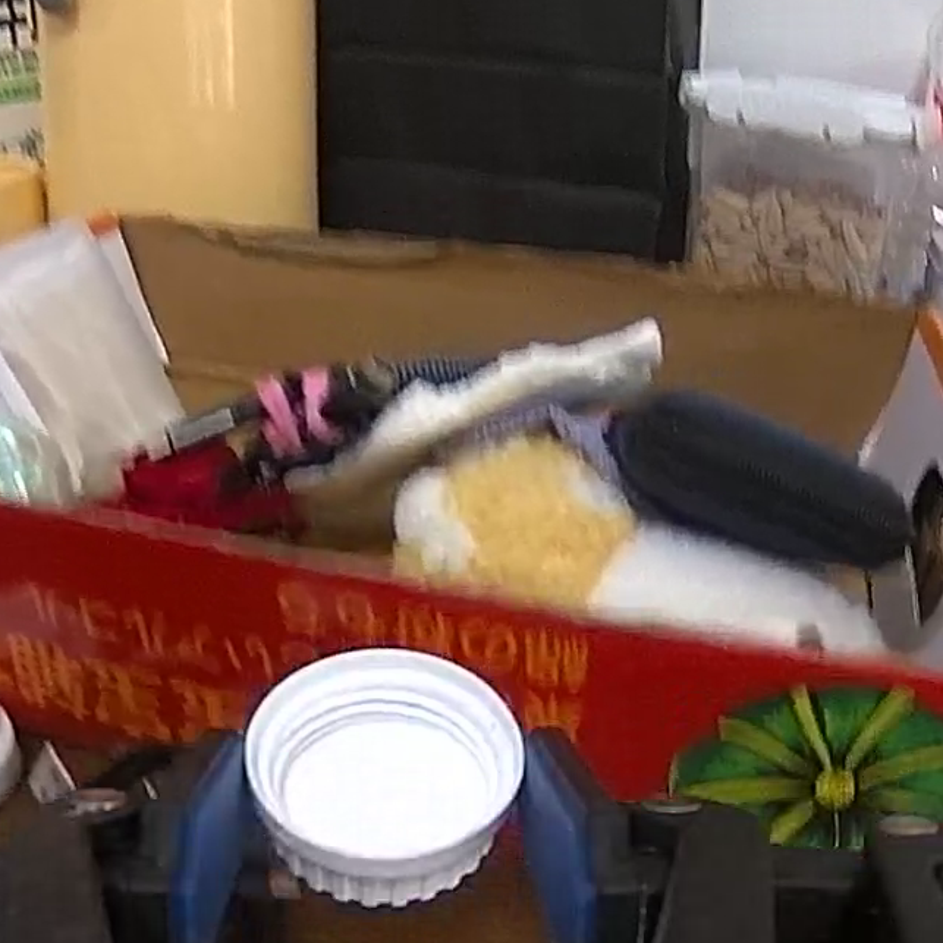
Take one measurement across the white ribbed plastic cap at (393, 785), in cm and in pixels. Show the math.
Physical size: about 3.6 cm
Edges: (357, 649), (423, 900)
Size in the image = sqrt((423 - 357)^2 + (900 - 649)^2) = 260 px
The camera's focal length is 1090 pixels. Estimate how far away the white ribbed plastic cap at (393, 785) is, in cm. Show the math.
Distance from the camera = focal length * physical size / size in the image = 1090 * 3.6 / 260 = 15.1 cm
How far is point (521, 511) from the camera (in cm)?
24.0
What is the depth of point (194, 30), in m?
0.460
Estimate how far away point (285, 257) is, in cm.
42.6
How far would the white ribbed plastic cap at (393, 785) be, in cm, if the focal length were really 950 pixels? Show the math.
Distance from the camera = focal length * physical size / size in the image = 950 * 3.6 / 260 = 13.2 cm
